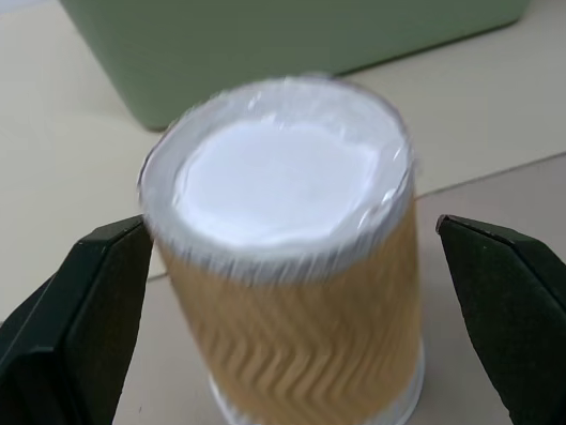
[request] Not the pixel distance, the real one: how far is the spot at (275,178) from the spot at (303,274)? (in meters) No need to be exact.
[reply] Somewhere around 0.02 m.
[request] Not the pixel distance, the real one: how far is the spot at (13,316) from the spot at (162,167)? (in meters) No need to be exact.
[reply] Somewhere around 0.04 m.
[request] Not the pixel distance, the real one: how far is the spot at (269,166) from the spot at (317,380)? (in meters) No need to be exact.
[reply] Somewhere around 0.05 m.
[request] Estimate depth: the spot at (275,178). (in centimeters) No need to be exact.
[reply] 8 cm from the camera.
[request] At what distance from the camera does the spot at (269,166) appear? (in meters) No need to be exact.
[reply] It's roughly 0.08 m from the lens.
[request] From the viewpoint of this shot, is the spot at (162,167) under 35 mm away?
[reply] no
